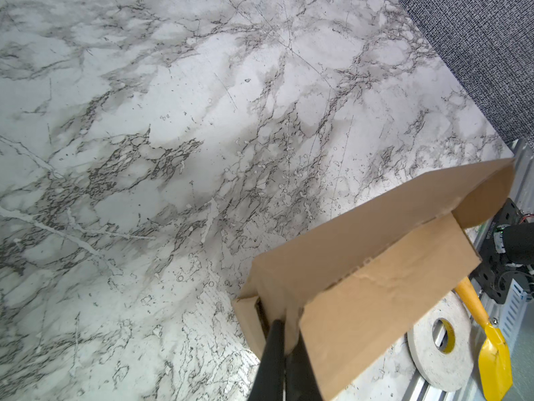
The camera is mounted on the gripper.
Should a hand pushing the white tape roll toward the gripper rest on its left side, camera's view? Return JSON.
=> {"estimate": "no"}
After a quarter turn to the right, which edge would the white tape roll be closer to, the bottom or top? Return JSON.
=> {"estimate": "bottom"}
